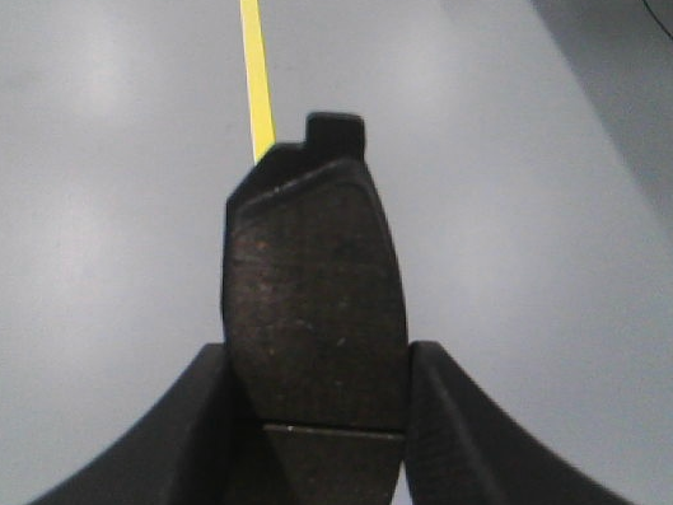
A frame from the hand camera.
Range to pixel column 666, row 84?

1.988 m

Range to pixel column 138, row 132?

1.503 m

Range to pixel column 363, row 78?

1.777 m

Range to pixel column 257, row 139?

1.546 m

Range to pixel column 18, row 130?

1.458 m

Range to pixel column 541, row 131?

1.752 m

